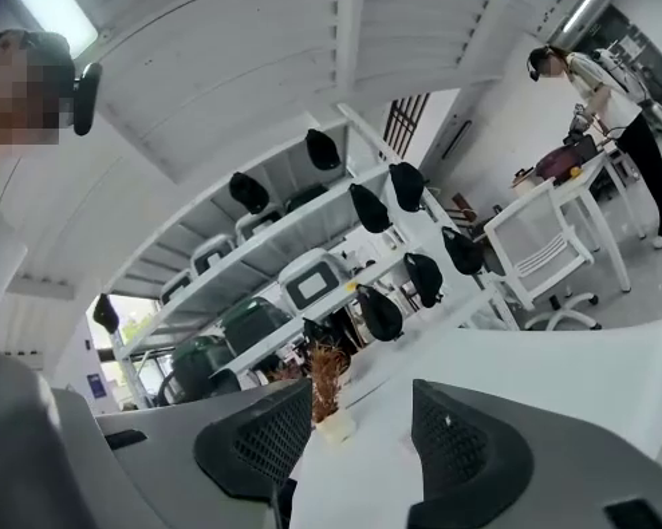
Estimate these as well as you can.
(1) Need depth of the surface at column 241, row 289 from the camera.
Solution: 1357 mm.
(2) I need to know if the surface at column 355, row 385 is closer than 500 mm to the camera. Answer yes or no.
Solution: No.
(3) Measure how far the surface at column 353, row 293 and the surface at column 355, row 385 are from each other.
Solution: 424 mm.
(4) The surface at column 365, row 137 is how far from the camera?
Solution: 1158 mm.
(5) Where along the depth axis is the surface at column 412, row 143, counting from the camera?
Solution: 4056 mm.
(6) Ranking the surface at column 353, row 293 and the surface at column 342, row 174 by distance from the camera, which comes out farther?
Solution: The surface at column 342, row 174.
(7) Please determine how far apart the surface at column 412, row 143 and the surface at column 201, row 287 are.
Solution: 4893 mm.
